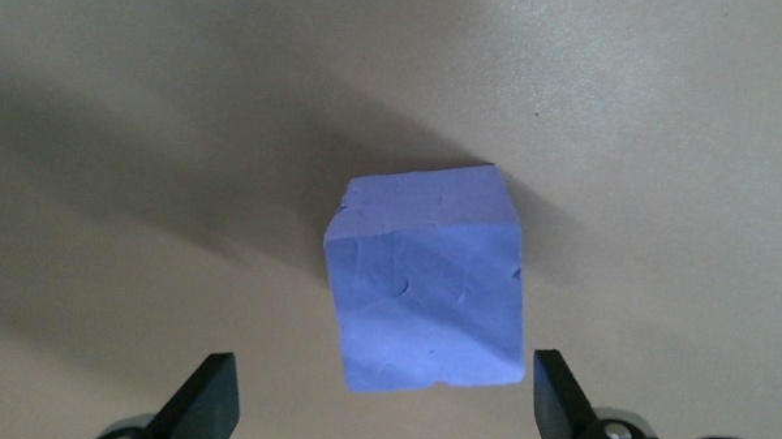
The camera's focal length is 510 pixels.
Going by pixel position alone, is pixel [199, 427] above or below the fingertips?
Pixel [199, 427] appears below the fingertips in the picture.
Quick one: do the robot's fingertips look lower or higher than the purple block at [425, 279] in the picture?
The robot's fingertips are lower in the picture.
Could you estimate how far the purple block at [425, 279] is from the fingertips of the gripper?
The gap is 3.1 centimeters.
